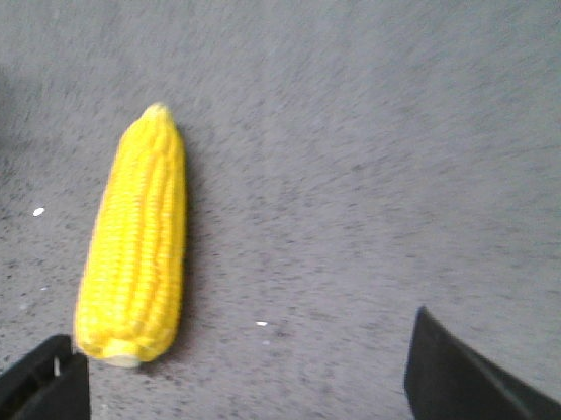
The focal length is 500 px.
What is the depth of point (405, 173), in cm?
33.7
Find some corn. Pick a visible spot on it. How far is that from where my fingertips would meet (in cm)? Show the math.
Where the fingertips would meet: pixel (247, 367), depth ≈ 11.7 cm
Corn: pixel (126, 317), depth ≈ 22.9 cm
Forward = object depth - fingertip depth = 22.9 - 11.7 = 11.2 cm
Right of the fingertips ≈ -5.2 cm
Down from the fingertips ≈ 0.8 cm
Total distance = √(forward² + right² + down²) = √(11.2² + (-5.2)² + 0.8²) = 12.4 cm
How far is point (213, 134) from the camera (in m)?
0.364
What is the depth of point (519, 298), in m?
0.281
